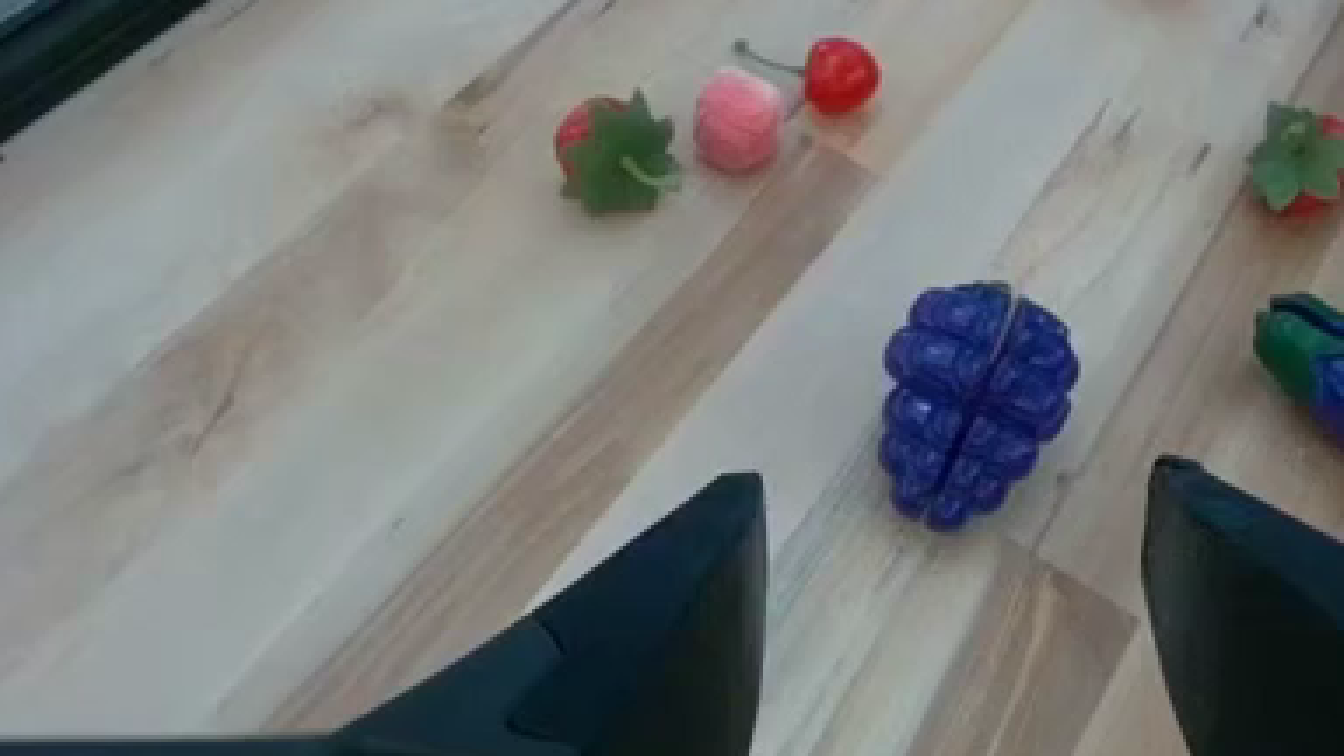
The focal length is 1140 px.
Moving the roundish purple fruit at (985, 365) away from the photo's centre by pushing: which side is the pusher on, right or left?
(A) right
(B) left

(B) left

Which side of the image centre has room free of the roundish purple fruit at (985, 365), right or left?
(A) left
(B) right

(A) left

